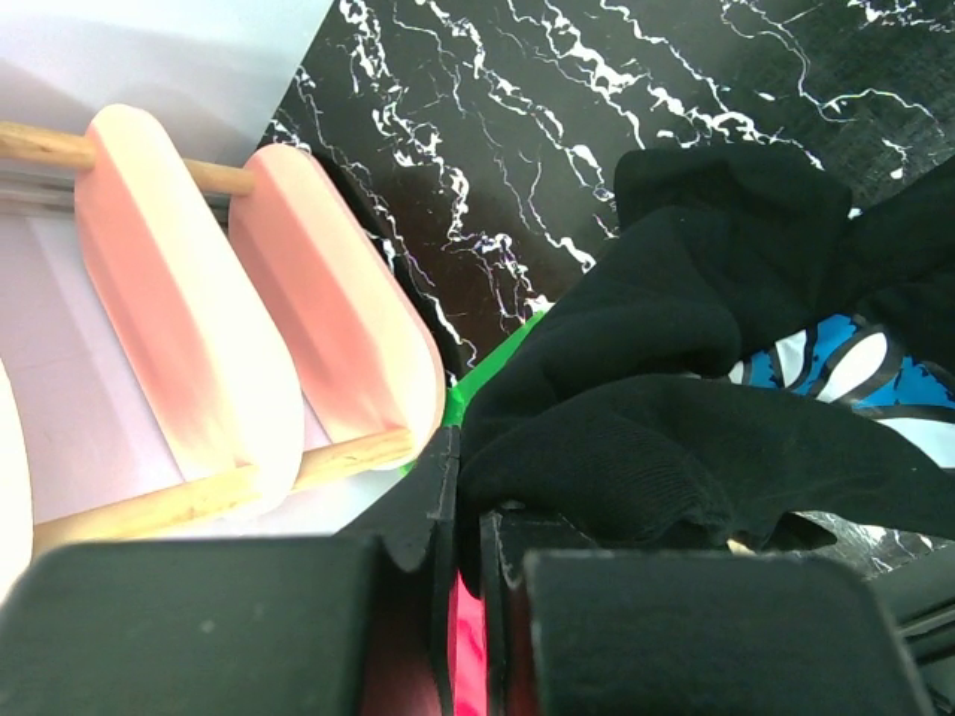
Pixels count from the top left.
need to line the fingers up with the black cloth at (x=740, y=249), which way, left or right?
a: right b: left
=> a
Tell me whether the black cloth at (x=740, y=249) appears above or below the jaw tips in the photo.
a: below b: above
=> b
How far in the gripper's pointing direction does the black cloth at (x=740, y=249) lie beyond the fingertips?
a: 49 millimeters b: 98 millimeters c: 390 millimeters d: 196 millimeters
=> d
